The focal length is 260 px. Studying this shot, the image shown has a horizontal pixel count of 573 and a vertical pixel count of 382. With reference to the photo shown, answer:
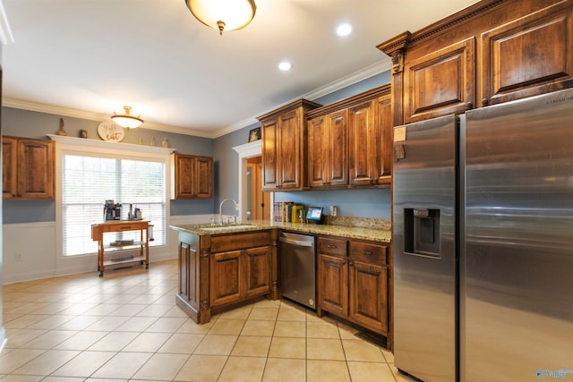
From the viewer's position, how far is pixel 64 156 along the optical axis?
432cm

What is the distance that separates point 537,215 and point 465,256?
41 cm

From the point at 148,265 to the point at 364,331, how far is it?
4046 millimetres

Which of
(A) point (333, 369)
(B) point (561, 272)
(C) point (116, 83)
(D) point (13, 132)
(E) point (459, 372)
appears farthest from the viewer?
(D) point (13, 132)

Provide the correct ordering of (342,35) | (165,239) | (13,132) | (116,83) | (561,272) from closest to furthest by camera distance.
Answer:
(561,272), (342,35), (116,83), (13,132), (165,239)

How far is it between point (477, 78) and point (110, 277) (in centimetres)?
526

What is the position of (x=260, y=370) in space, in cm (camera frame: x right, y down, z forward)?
(-19, 133, 191)

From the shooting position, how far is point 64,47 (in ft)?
8.33

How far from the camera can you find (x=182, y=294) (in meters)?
3.00

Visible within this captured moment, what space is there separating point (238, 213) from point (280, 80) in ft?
9.04

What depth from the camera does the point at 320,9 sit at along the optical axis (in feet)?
6.70

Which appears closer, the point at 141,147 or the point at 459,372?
the point at 459,372

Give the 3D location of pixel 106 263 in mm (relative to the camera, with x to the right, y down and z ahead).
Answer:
(-3115, 1259, 4461)

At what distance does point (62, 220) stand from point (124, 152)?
1.51 meters

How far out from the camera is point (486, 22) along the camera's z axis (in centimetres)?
154

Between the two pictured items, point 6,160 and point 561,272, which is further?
point 6,160

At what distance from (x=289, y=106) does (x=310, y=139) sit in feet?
1.76

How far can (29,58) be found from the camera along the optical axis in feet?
8.98

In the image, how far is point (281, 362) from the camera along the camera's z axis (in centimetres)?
200

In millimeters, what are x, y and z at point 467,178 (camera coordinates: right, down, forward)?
(1081, -75, 1532)

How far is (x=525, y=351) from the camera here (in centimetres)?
136

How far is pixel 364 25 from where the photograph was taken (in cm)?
224

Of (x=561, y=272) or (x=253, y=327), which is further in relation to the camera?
(x=253, y=327)
